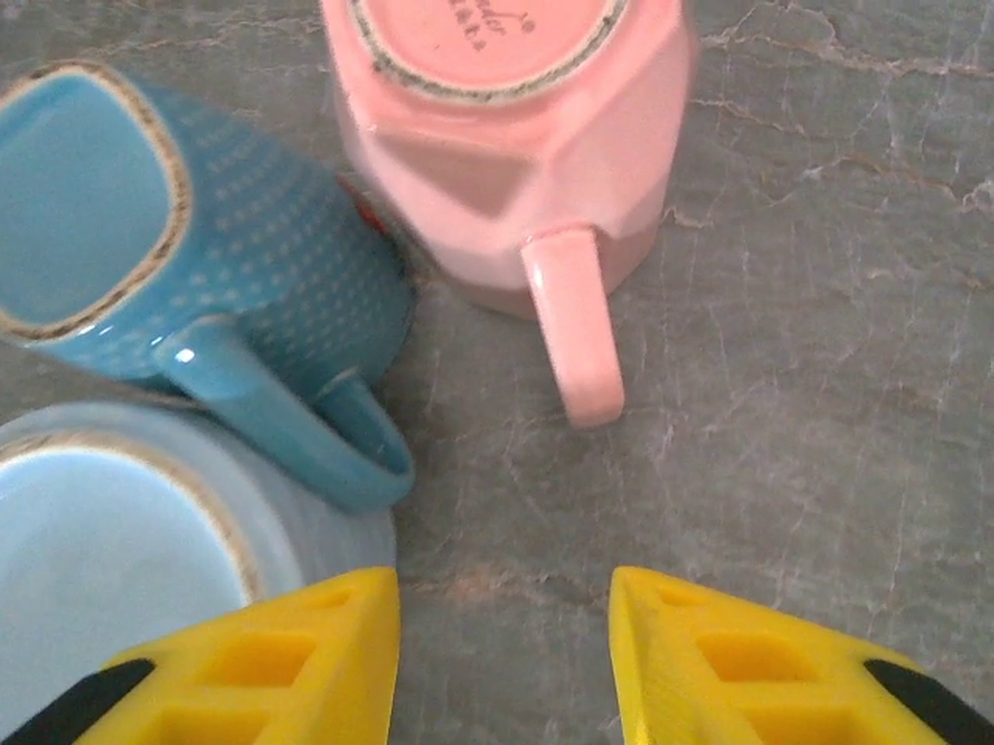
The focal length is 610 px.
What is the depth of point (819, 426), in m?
0.192
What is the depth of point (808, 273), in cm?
19.5
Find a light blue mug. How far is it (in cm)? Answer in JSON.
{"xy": [184, 255], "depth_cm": 11.1}
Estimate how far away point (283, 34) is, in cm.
22.3
